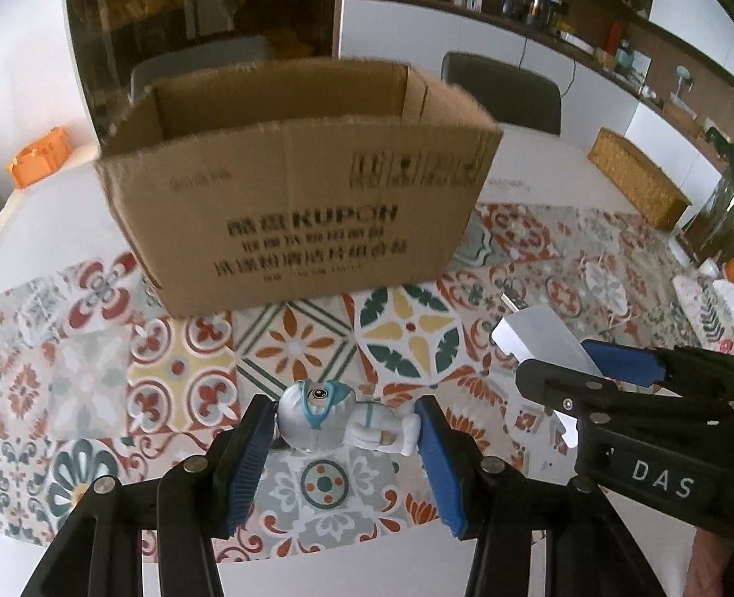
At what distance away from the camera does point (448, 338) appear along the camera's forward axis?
250 millimetres

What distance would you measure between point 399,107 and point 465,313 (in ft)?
0.662

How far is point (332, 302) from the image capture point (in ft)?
0.844

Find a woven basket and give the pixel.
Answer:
[635,181]

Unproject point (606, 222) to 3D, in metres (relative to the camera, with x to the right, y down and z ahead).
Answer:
(0.394, -0.131, 0.421)

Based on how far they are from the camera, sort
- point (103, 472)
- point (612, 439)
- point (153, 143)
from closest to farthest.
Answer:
point (612, 439) → point (103, 472) → point (153, 143)

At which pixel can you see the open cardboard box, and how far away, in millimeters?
[294,198], 170 millimeters

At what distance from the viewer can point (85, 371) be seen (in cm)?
18.7

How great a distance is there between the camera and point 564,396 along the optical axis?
4.55 inches

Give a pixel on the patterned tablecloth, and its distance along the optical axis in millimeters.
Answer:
(81, 384), 180 millimeters

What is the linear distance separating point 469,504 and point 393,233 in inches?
6.98

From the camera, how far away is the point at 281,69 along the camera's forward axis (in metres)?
0.218

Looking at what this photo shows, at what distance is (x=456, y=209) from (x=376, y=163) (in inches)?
2.90

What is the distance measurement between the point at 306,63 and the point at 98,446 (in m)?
0.343

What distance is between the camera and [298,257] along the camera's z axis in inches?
8.32

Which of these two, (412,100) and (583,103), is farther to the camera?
(583,103)

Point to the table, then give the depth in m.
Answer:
(347,596), 0.132 m

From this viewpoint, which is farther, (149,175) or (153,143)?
(153,143)

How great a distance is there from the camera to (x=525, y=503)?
0.195 ft

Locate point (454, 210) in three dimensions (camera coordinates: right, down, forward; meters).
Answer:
(0.060, -0.060, 0.213)

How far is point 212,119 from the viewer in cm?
23.1
